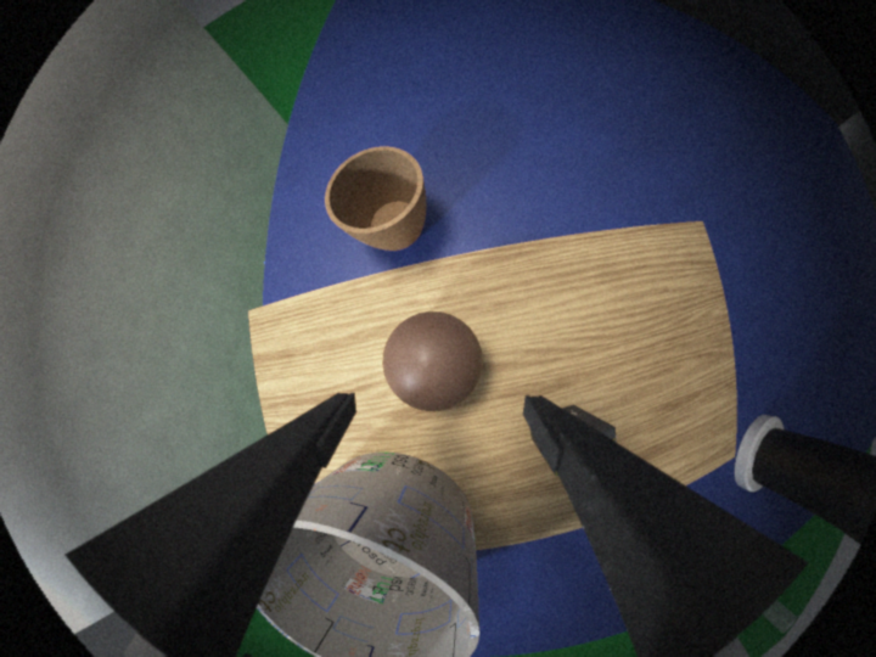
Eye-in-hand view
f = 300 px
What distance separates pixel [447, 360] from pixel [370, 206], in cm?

15.1 centimeters

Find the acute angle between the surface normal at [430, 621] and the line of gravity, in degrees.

88°

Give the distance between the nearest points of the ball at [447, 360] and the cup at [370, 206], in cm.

5.3 centimeters

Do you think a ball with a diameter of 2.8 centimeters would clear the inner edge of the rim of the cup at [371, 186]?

yes

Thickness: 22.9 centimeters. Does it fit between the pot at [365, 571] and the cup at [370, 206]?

no

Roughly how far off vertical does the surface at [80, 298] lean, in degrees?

0°

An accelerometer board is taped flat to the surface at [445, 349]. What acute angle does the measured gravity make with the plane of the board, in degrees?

65°

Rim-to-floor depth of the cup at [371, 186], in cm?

6.3 centimeters

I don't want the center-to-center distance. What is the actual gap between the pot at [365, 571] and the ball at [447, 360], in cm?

4.8 centimeters

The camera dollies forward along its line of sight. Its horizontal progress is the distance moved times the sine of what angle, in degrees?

8°

